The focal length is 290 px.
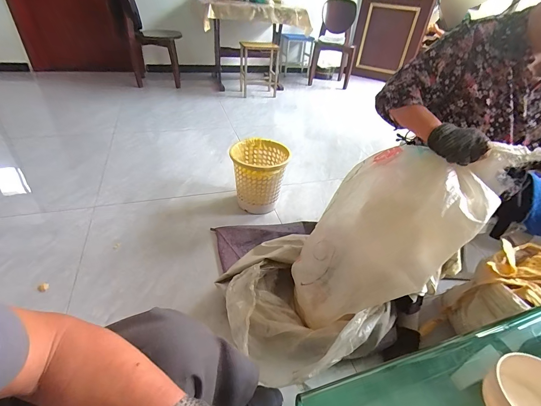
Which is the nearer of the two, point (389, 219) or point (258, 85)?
point (389, 219)

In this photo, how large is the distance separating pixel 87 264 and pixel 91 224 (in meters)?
0.211

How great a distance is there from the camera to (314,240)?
824 millimetres

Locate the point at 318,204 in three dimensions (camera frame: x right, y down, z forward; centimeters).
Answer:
(22.7, 0.9, 136.1)

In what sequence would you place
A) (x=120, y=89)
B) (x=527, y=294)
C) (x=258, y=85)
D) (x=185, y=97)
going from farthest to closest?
(x=258, y=85) > (x=185, y=97) > (x=120, y=89) > (x=527, y=294)

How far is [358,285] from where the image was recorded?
0.700 m

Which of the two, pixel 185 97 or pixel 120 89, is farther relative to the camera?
pixel 185 97

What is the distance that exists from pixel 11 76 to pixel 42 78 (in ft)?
0.910

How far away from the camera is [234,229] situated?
1210mm

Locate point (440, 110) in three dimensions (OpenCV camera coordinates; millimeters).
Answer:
(507, -275, 855)

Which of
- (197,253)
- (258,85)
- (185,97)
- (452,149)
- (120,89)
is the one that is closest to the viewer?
(452,149)

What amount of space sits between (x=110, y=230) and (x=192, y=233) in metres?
0.335

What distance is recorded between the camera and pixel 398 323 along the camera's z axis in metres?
0.864

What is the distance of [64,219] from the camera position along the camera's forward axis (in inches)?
48.93

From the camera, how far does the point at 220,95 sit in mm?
2520

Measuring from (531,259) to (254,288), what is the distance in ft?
2.586

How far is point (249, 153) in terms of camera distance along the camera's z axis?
4.465 ft

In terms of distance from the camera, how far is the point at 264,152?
4.493 ft

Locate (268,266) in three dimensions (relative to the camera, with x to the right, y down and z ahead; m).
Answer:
(-0.005, 0.206, 0.930)

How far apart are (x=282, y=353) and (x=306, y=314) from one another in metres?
0.124

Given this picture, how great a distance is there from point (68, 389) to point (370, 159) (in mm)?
808

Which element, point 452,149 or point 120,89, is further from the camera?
point 120,89

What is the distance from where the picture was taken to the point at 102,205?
1.279 metres
